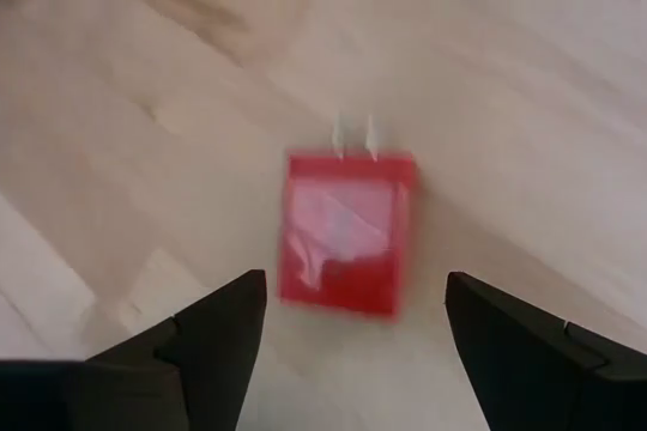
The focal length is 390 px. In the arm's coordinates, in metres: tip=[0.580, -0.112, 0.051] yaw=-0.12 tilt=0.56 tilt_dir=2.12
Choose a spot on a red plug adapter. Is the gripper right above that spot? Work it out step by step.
Red plug adapter: pixel (348, 231)
Where the gripper would land: (377, 280)
Gap right in the image ≈ -0.010 m
Gap up in the image ≈ 0.017 m
Image right, in the arm's axes = (cos(yaw), sin(yaw)) = (cos(-0.12), sin(-0.12)) = (0.993, -0.120)
Image up, in the arm's axes = (-sin(yaw), cos(yaw)) = (0.120, 0.993)
Move = gap right · image right + gap up · image up = -0.010 · (0.993, -0.120) + 0.017 · (0.120, 0.993) = (-0.008, 0.018) m
New position = tip + move = (0.580, -0.112) + (-0.008, 0.018) = (0.572, -0.094) m
Distance to move = √((-0.008)² + 0.018²) = 0.01970 m
Lined up (within 0.02 m)? 0.01970 < 0.02, so yes
